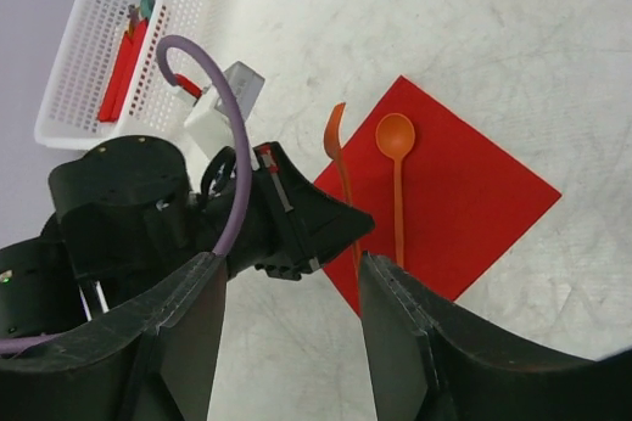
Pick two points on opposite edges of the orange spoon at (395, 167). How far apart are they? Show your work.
Physical size ~ 12.4 cm
Opposite edges: (395, 113), (395, 239)
Size in the image = 239 - 113 = 126 px
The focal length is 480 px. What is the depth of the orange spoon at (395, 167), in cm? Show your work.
Depth = focal length * physical size / size in the image = 480 * 12.4 / 126 = 47.2 cm
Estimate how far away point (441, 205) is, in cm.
43.8
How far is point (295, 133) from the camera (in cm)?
57.3
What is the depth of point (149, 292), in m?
0.106
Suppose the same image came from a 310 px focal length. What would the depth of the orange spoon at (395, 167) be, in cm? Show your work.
Depth = focal length * physical size / size in the image = 310 * 12.4 / 126 = 30.5 cm
